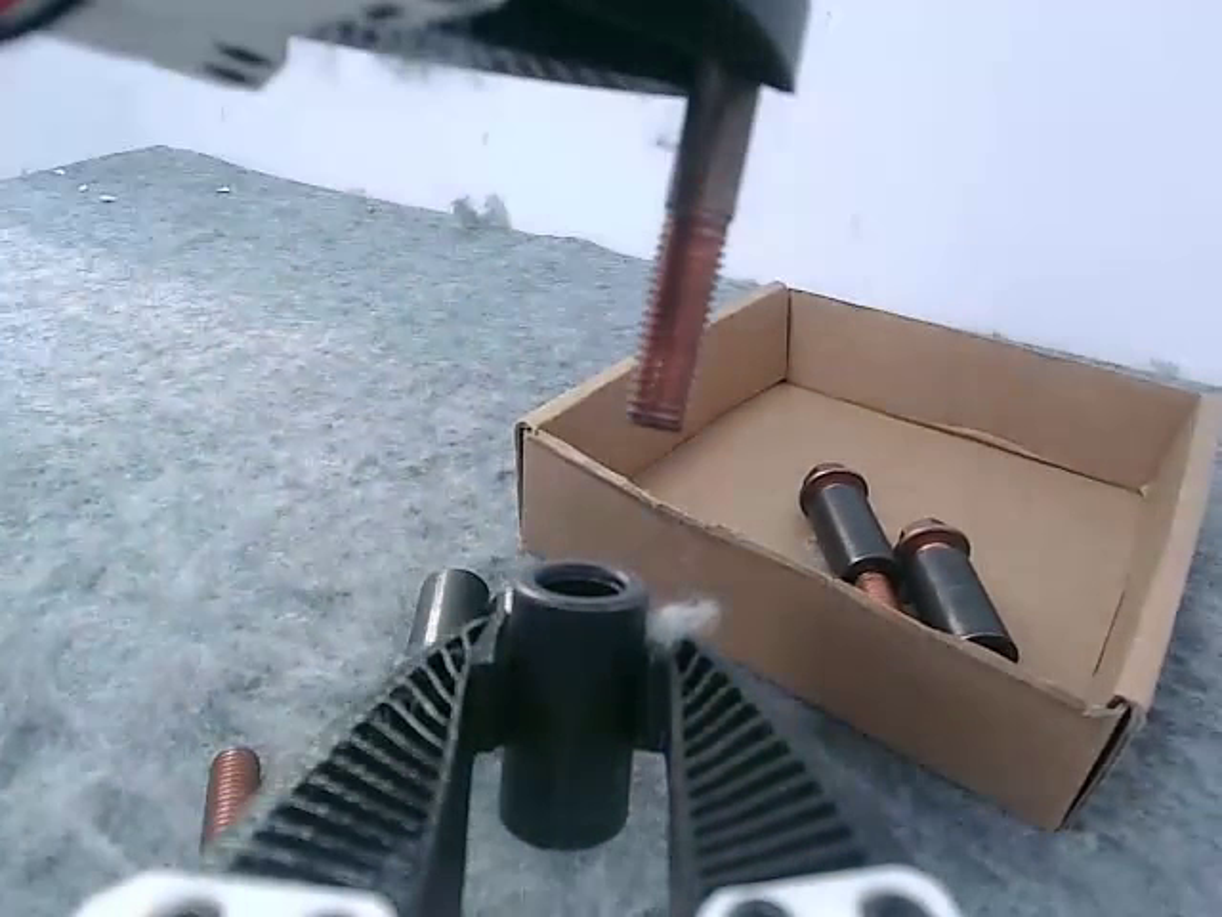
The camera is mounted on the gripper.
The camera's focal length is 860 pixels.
Prompt: Give an estimate of the overall length of the copper bolt at (718, 119).
Response: 0.045 meters

Prompt: What's the z-distance of the copper bolt at (718, 119) from the camera?
Response: 0.110 meters

Prompt: How far away does the cardboard box at (1072, 467) sit from the point where this was shot?
Response: 0.291 meters

